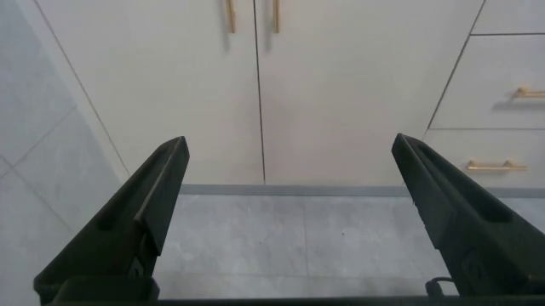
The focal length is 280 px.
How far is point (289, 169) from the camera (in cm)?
79.1
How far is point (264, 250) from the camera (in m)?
0.805
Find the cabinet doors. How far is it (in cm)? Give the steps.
Location: (341, 85)
Edge pixels: (262, 93), (440, 93)
Apparent span = 440 - 262 = 178 px
Real span ≈ 39.4 cm
Depth = focal length × real span / apparent span = 280 × 39.4 / 178 = 62.0 cm
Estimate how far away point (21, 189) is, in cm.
53.6
